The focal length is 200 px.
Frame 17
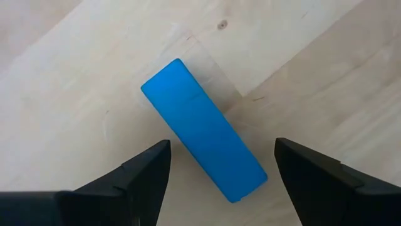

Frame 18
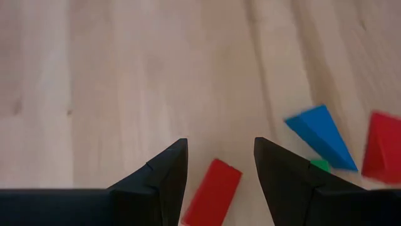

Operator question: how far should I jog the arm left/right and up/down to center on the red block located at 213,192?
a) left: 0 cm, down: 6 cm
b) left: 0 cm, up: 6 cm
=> a) left: 0 cm, down: 6 cm
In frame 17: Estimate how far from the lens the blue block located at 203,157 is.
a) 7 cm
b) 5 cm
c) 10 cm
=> c) 10 cm
